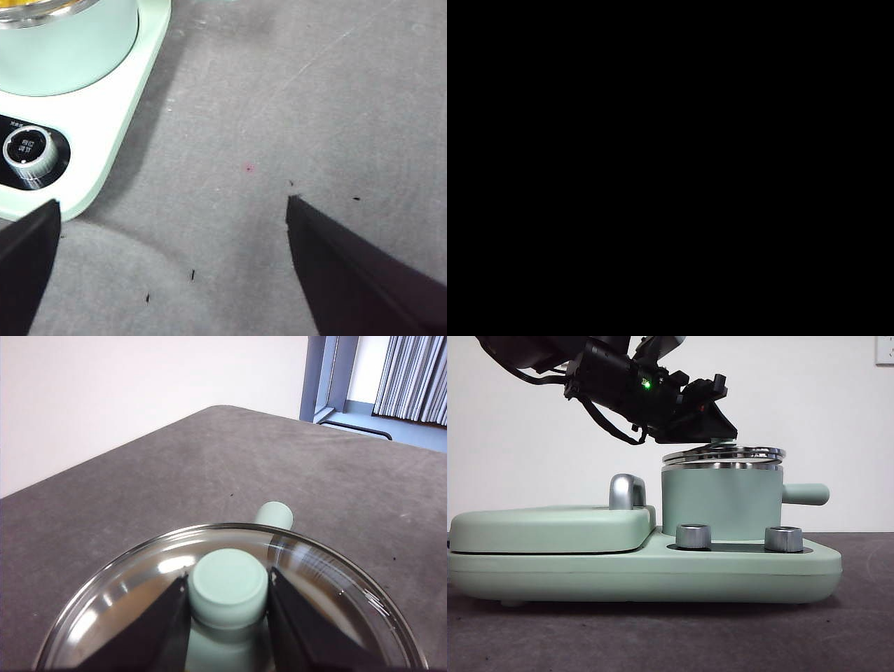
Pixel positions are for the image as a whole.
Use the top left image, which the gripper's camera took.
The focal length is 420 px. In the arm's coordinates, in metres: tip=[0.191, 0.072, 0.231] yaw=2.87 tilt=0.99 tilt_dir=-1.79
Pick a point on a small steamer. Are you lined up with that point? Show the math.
Small steamer: pixel (54, 38)
Where the gripper would land, going straight down: (190, 329)
Error right in the image ~ -0.087 m
Error up in the image ~ 0.156 m
Image right, in the arm's axes = (cos(yaw), sin(yaw)) = (cos(2.87), sin(2.87)) = (-0.963, 0.268)
Image up, in the arm's axes = (-sin(yaw), cos(yaw)) = (-0.268, -0.963)
Move = error right * image right + error up * image up = -0.087 * (-0.963, 0.268) + 0.156 * (-0.268, -0.963) = (0.042, -0.174) m
Target = tip + move = (0.191, 0.072) + (0.042, -0.174) = (0.233, -0.102) m
Length of the move = sqrt(0.042**2 + (-0.174)**2) = 0.179 m
Lined up (within 0.02 m)? 0.179 >= 0.02, so no
